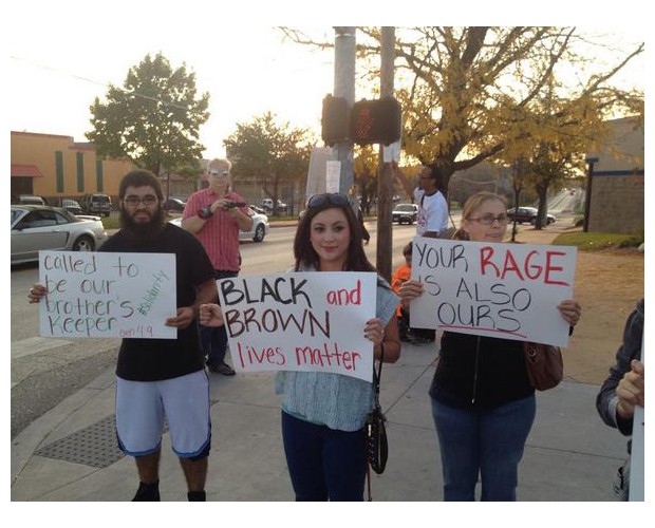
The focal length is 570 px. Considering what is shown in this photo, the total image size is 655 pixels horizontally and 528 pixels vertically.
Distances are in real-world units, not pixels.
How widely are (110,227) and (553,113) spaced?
21.3m

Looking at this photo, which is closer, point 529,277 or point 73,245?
point 529,277

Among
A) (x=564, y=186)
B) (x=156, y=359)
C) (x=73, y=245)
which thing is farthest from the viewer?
(x=564, y=186)

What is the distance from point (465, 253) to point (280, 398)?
292 cm

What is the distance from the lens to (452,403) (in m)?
2.46

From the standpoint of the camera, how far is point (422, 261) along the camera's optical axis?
2.61m

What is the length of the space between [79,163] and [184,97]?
10719 mm

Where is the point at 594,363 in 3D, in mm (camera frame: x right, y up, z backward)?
(2842, -1064, -6113)

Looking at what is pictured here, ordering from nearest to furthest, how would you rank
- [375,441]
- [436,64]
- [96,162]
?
[375,441], [436,64], [96,162]

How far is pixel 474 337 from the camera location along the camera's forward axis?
8.20ft

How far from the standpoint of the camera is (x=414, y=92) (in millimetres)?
9703

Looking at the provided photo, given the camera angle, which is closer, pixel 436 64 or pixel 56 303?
pixel 56 303

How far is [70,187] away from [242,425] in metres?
43.6

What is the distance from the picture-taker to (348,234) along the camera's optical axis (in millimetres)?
2457

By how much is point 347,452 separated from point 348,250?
846 mm

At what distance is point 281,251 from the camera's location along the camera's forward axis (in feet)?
58.3

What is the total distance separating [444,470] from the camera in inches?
101

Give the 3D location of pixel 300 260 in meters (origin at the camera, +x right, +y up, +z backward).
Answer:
(-0.12, 0.02, -2.58)

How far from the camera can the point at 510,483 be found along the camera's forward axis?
2459mm

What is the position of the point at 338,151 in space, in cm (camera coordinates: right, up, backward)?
(12, 123, -625)

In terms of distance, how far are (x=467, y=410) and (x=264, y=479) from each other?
170cm

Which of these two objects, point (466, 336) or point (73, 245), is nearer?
point (466, 336)

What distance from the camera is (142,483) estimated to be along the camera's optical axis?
3154 mm
